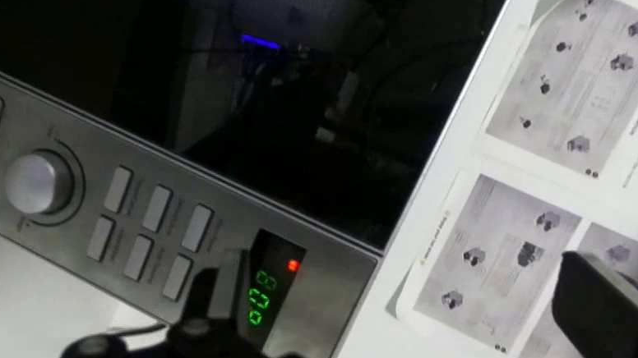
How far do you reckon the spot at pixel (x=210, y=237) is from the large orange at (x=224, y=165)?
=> not found
From this vantage point, how far off is the spot at pixel (x=11, y=324)?
=> about 510 millimeters
Work out how far the spot at pixel (x=365, y=24) is from the button panel at (x=160, y=234).
=> about 132 millimeters
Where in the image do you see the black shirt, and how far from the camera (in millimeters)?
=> not in view
Please report the distance between the lens and the green display.
=> about 270 millimeters
